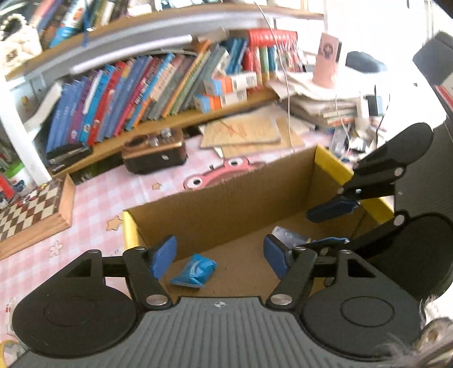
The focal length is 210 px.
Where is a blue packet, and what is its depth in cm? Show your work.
Location: (194, 270)
Endpoints: (185, 265), (205, 283)
Apparent size = √((205 - 185)² + (283 - 265)²) = 27 px
True size ≈ 3.2 cm
Distance from the camera = focal length × true size / apparent size = 210 × 3.2 / 27 = 24.9 cm
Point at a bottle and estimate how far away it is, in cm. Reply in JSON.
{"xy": [289, 235], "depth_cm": 25.1}
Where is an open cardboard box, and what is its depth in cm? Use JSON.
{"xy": [226, 198], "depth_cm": 23.3}
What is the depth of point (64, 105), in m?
0.399
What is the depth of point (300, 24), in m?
0.662
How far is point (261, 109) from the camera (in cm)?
57.9
